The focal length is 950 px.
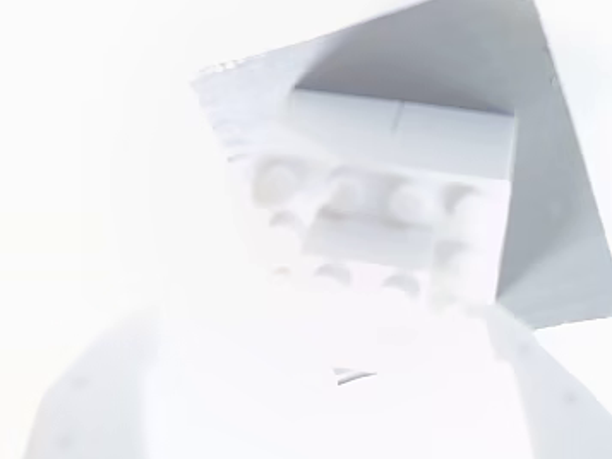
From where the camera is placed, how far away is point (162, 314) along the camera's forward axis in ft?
0.53

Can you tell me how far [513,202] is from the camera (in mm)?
133

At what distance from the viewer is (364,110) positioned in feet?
0.42

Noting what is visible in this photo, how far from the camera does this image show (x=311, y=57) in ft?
0.42

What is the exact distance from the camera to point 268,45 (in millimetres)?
130

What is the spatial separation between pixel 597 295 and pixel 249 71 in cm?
6.2

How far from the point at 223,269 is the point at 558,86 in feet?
0.20

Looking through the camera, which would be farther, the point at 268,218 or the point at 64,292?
the point at 64,292

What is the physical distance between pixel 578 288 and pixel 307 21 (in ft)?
0.19

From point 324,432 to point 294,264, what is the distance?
0.06m

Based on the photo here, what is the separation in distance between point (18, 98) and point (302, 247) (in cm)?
5.9

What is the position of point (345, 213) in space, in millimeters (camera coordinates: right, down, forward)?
(5, -2, 115)

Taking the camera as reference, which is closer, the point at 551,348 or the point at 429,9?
the point at 429,9

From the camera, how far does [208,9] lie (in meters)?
0.13

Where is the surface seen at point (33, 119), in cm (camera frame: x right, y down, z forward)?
(-4.5, -1.7, 14.7)

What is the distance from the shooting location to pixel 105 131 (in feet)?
0.47

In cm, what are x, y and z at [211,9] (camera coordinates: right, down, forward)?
(-1.3, -3.1, 12.9)

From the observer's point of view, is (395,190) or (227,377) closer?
(395,190)

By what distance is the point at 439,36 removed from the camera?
0.12 meters

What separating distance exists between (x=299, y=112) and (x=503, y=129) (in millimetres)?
28

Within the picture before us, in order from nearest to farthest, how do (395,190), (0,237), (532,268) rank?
(395,190) → (532,268) → (0,237)

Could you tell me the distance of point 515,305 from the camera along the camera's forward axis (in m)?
0.14

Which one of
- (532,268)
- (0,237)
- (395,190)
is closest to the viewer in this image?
(395,190)
